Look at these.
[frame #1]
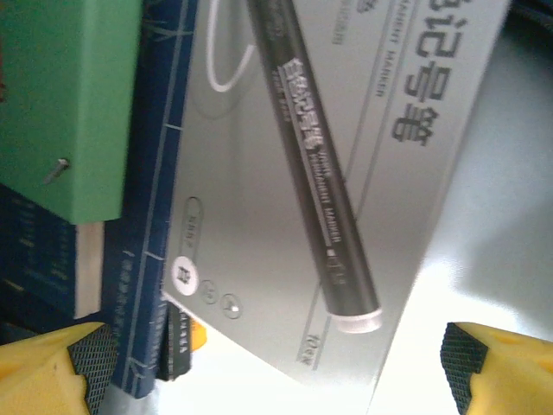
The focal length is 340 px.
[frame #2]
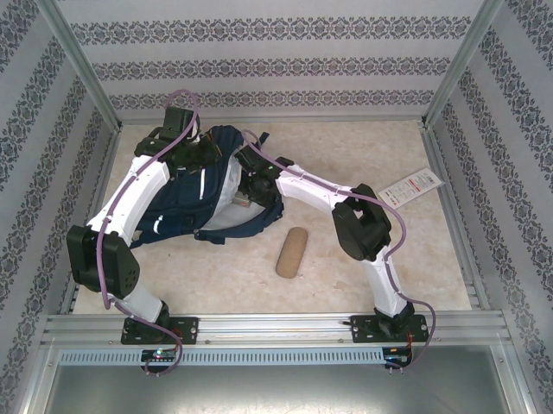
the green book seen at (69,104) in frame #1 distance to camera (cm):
10.5
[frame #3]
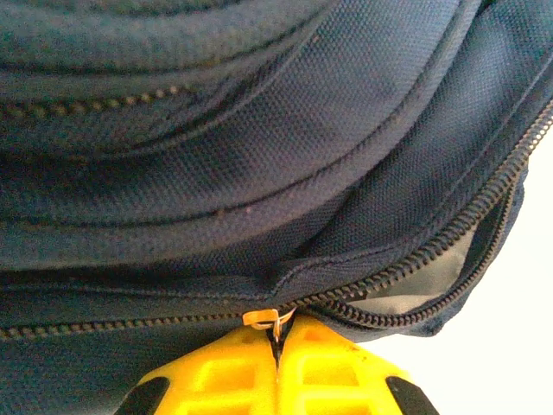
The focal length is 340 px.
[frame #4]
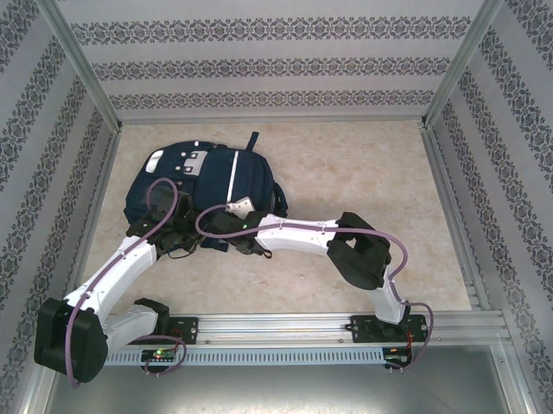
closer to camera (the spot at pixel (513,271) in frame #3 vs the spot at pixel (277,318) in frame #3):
spot at pixel (277,318) in frame #3
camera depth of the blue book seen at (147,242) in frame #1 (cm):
13.8
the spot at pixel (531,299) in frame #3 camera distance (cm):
19.6
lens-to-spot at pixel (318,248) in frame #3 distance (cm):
8.3
